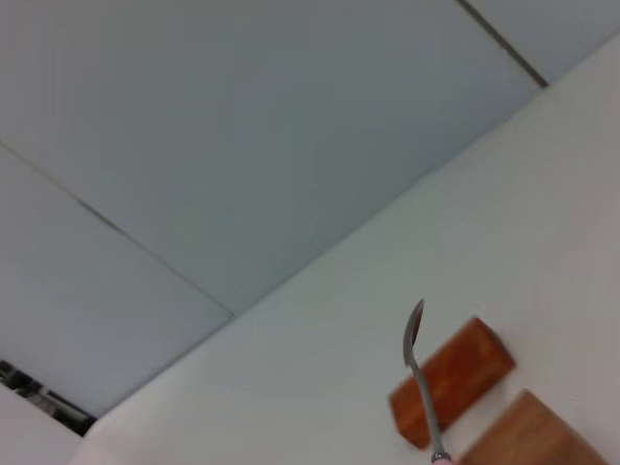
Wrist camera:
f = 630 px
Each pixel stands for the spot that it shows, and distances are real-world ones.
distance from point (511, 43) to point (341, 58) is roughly 11.6 centimetres
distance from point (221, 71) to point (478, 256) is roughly 24.9 centimetres
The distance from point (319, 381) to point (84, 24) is 32.2 centimetres.
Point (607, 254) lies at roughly 27.2 centimetres from the camera.
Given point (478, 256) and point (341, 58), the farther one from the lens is point (341, 58).
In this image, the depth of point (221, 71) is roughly 48.8 centimetres.
